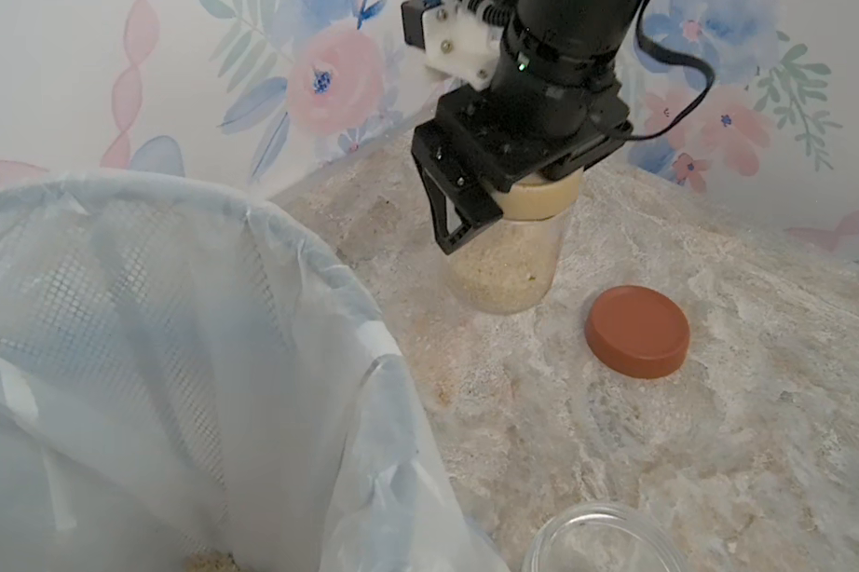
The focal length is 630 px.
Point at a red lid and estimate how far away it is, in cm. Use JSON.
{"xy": [637, 327], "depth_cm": 51.2}
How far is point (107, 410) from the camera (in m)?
0.284
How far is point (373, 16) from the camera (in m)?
0.711
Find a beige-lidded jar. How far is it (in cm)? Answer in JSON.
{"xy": [500, 269], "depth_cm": 41.8}
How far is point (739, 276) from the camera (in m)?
0.573
